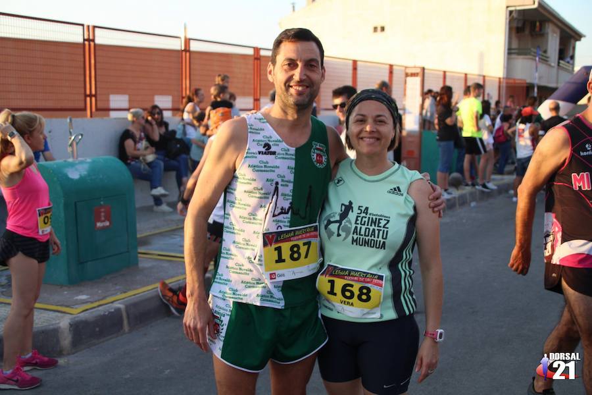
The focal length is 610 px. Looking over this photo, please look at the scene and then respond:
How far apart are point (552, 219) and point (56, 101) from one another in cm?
787

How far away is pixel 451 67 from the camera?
32.9m

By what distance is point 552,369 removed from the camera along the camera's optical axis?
11.7 ft

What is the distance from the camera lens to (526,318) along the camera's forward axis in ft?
17.7

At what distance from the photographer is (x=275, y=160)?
8.48 ft

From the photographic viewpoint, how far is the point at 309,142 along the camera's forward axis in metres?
2.69

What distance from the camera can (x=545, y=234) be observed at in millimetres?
3395

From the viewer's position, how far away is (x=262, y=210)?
102 inches

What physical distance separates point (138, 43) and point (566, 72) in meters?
38.2

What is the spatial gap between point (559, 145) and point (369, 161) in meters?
1.16

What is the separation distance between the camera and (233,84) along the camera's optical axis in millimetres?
12805

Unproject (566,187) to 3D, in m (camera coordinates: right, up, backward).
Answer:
(1.42, 0.05, -3.20)

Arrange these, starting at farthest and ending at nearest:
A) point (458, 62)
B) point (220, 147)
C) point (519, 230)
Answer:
point (458, 62) → point (519, 230) → point (220, 147)

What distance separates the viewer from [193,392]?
3969mm

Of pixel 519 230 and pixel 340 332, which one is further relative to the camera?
pixel 519 230

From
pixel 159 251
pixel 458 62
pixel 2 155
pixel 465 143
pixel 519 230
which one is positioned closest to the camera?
pixel 519 230

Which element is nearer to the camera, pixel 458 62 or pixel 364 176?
pixel 364 176

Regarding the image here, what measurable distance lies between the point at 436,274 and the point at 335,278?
440 mm

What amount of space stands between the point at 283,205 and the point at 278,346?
0.60 meters

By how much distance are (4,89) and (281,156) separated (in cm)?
705

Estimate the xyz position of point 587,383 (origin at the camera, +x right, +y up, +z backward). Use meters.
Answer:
(1.53, -0.98, -3.19)

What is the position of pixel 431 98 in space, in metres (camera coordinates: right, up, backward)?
(3.48, 2.55, -15.65)
